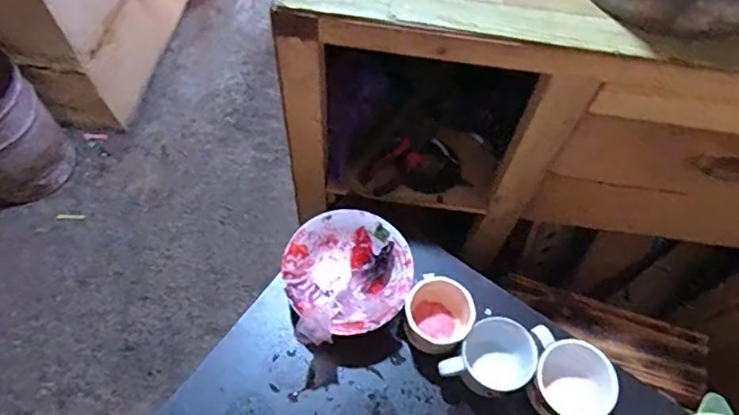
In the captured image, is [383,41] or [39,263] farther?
[39,263]

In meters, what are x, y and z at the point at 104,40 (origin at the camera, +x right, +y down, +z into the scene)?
(-0.743, -0.467, 1.544)

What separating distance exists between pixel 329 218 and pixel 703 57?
44.1cm

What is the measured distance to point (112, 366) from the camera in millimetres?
1350

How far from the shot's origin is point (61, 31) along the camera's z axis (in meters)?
1.39

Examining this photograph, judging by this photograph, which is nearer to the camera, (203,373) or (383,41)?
(383,41)

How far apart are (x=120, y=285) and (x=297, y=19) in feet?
3.75

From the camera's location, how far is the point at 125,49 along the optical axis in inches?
64.17

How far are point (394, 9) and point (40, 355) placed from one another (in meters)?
1.29

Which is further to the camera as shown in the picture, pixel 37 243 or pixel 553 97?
pixel 37 243

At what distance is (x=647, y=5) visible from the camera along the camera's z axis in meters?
0.53

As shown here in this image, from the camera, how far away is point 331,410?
64.0 cm

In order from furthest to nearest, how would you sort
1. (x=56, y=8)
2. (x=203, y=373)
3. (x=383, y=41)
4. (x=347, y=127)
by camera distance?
(x=56, y=8) > (x=347, y=127) > (x=203, y=373) > (x=383, y=41)

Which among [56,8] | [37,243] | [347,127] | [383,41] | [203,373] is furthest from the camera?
[37,243]

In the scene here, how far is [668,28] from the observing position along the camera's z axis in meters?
0.54

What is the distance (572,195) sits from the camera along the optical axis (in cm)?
78.4

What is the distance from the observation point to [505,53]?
1.786 feet

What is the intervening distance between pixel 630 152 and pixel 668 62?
0.440 feet

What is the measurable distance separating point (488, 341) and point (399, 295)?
12.9 cm

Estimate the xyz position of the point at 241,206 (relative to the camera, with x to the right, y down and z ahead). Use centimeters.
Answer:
(-36.1, -0.3, 155.3)

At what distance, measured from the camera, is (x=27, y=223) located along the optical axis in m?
1.53

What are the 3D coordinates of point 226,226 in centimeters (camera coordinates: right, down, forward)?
(-39.4, 5.4, 152.0)

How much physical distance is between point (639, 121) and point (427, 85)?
296 mm
